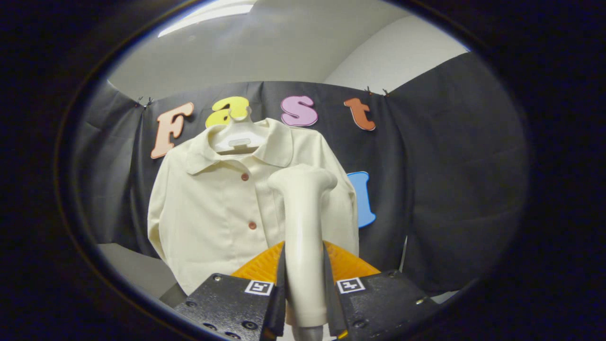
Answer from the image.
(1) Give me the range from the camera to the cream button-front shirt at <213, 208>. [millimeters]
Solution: 236 millimeters
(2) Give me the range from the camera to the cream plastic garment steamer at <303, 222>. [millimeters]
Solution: 128 millimeters
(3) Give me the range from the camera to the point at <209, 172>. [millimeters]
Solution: 253 millimeters
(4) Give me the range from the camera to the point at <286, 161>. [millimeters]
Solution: 306 millimeters
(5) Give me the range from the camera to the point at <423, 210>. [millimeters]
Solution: 685 millimeters
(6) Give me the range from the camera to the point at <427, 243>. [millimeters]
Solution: 612 millimeters
